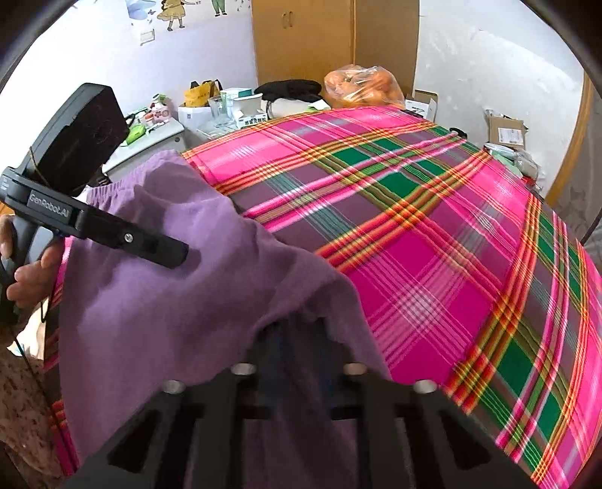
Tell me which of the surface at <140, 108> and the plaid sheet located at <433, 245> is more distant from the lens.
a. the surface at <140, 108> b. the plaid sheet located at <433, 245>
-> a
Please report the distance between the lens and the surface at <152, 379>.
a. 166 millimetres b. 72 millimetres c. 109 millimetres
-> c
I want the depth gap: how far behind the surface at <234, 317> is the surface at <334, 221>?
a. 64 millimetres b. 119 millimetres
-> a
